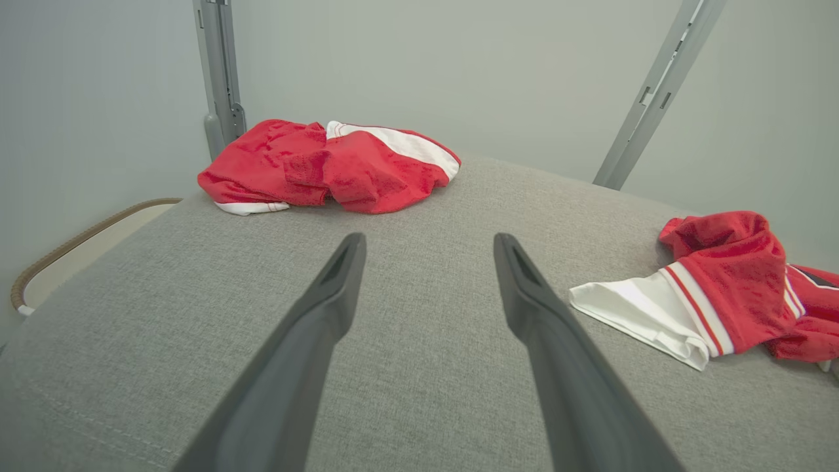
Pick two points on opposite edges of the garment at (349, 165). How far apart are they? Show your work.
True size ≈ 27.5 cm
Endpoints: (207, 167), (459, 165)
Size in pixels = √((459 - 207)² + (167 - 165)²) = 252 px
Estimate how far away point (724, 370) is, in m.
0.23
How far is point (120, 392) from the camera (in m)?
0.17
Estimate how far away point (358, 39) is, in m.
0.73
